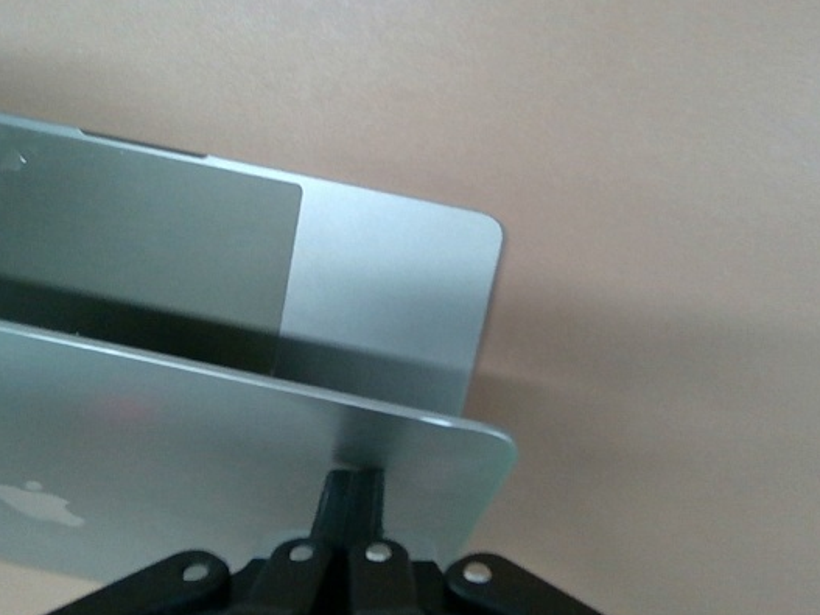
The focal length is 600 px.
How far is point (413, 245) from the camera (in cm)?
24.8
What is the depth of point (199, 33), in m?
0.244
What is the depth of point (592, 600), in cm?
28.8
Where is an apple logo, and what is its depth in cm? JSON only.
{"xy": [28, 500], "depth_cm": 19.5}
